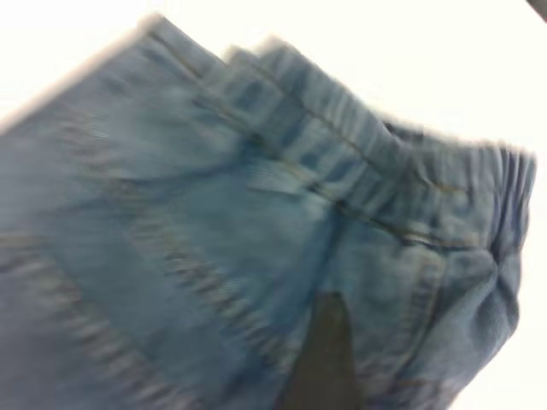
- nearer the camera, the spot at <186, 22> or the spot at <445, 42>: The spot at <186, 22>.
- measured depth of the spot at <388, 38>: 13.1 in.
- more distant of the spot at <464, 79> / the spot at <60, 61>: The spot at <464, 79>.
